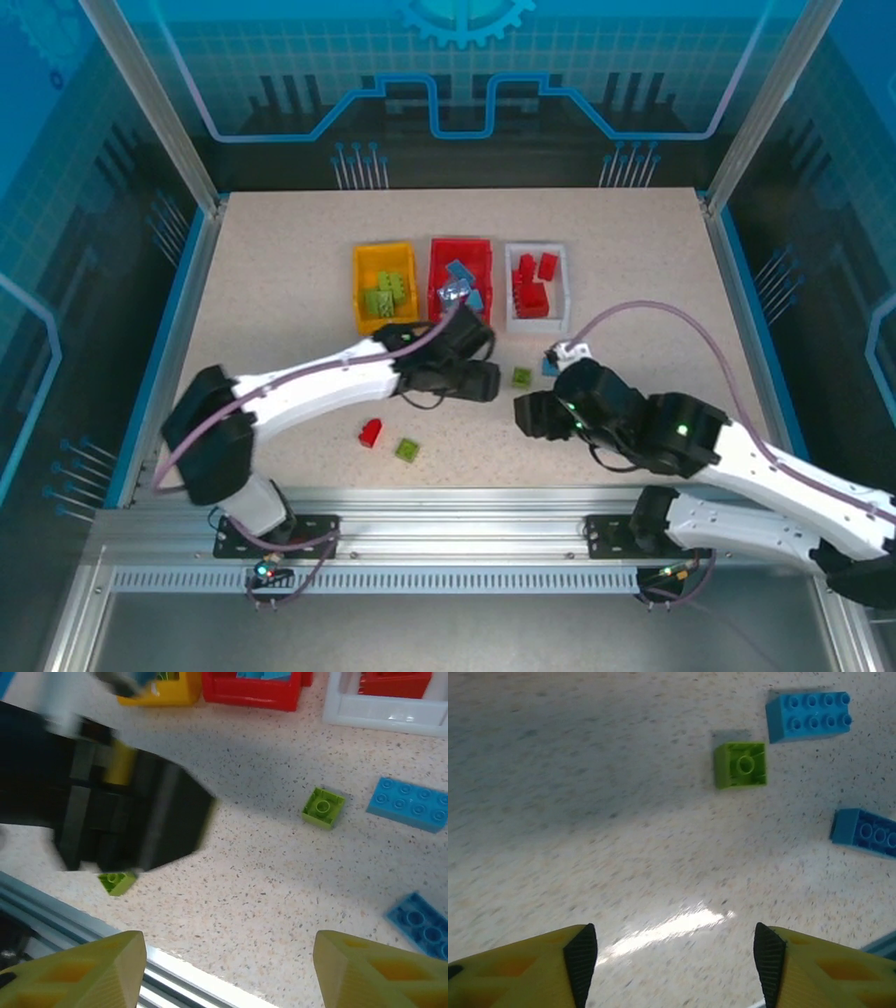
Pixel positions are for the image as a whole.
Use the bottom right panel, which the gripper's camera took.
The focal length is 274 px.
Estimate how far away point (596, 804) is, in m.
0.189
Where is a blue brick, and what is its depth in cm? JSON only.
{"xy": [809, 715], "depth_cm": 20.8}
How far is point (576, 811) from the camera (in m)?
0.185
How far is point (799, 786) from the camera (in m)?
0.232
